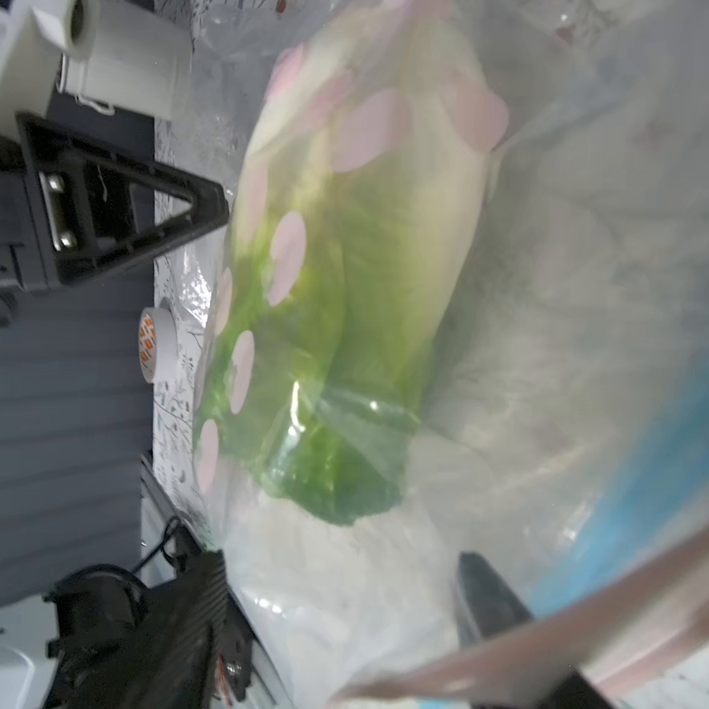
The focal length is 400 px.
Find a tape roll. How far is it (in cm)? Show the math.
Pixel: (158, 358)
Edge pixels: (155, 308), (160, 381)
Apparent size = √((160 − 155)² + (381 − 308)²) = 73 px
Actual size ≈ 8.7 cm
Depth = focal length × actual size ÷ apparent size = 400 × 8.7 ÷ 73 = 47.7 cm
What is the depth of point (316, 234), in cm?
12.0
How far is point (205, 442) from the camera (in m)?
0.16
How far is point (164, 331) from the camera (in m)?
0.49
